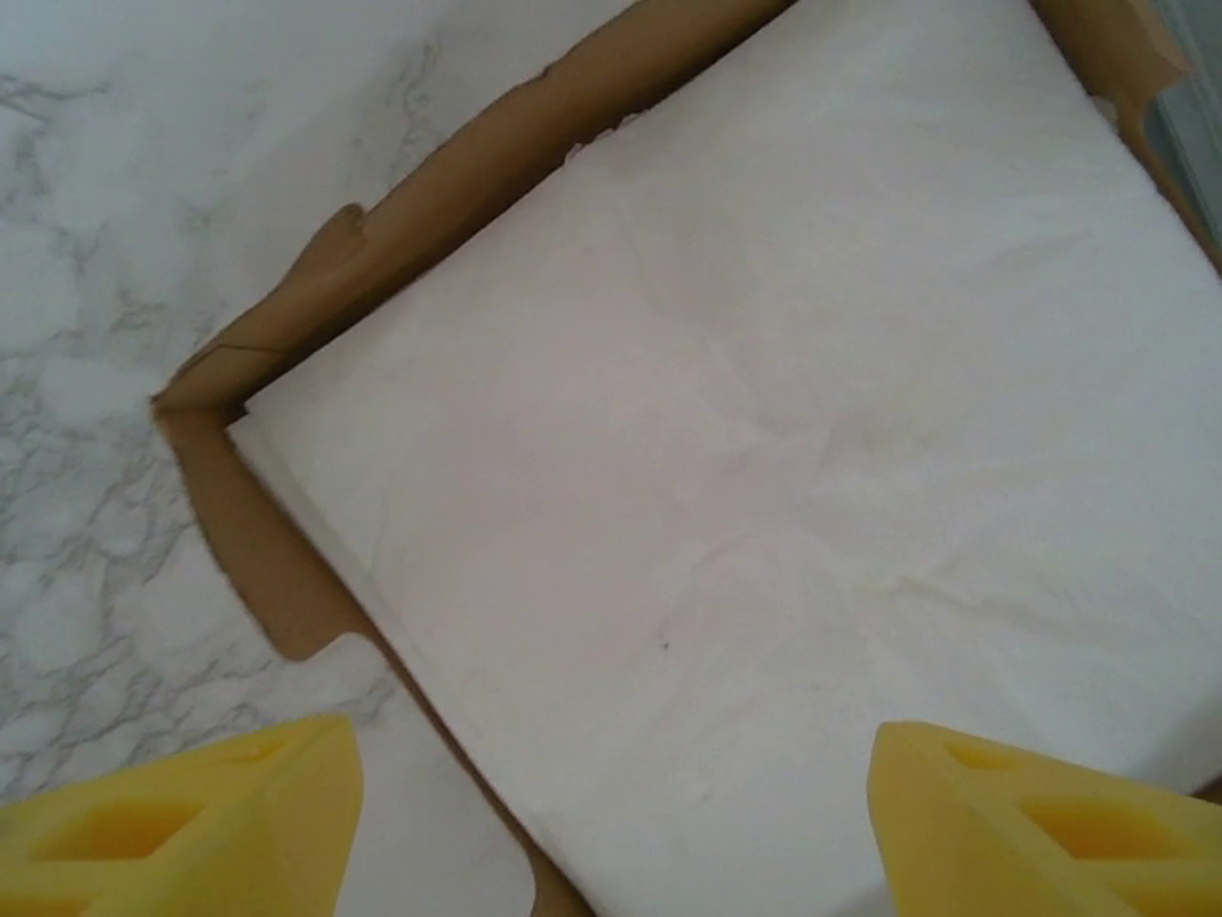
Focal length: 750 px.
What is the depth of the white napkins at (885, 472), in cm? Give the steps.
Real span ≈ 20.0 cm
Opposite edges: (475, 762), (1198, 252)
Span in pixels = √((1198 - 475)² + (762 - 252)²) = 885 px
Distance from the camera = focal length · real span / span in pixels = 750 · 20.0 / 885 = 16.9 cm
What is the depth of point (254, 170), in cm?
20.5
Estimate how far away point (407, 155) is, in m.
0.201
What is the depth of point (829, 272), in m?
0.166
